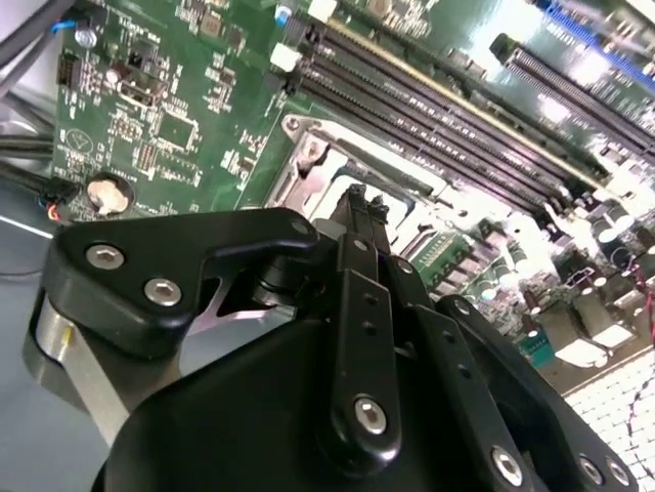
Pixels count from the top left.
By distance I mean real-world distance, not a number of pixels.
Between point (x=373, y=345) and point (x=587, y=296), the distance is 21 centimeters.
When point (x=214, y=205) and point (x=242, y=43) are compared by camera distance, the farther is point (x=214, y=205).
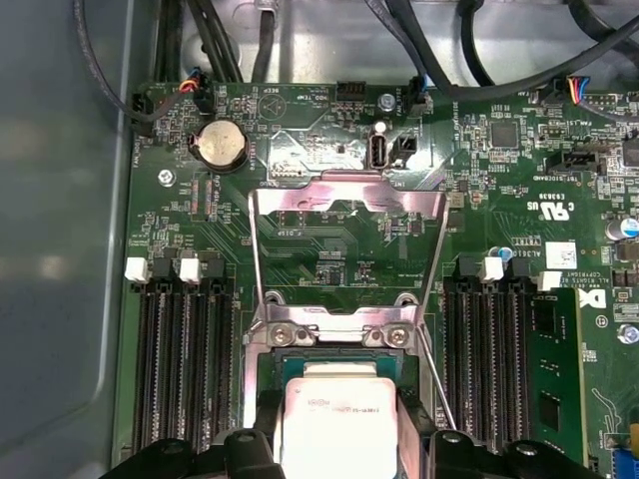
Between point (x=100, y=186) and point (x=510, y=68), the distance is 19 centimeters.
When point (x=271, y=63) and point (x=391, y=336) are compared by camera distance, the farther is point (x=271, y=63).
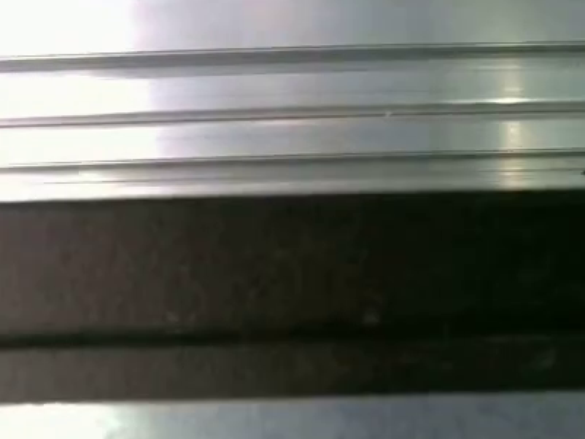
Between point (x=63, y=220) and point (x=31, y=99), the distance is 8 centimeters.
